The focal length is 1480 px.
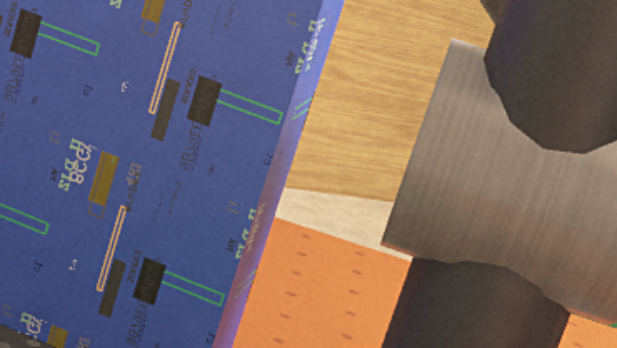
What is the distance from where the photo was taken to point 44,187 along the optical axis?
730 millimetres

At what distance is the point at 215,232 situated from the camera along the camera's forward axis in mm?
712

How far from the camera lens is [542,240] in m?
0.656

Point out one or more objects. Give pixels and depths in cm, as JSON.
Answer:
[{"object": "box", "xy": [94, 64], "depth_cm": 71.0}]

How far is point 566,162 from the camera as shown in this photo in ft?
2.132

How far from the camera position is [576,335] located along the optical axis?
1015mm

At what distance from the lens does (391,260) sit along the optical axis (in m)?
1.042
